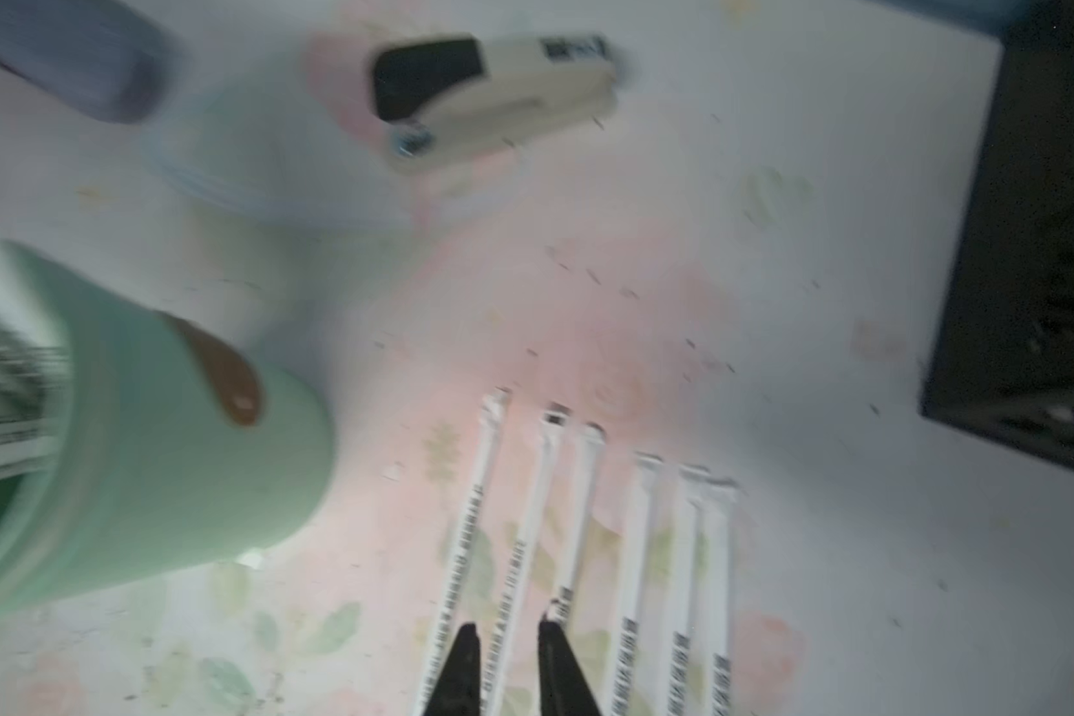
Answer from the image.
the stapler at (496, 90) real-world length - 151 mm
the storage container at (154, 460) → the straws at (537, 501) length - 176 mm
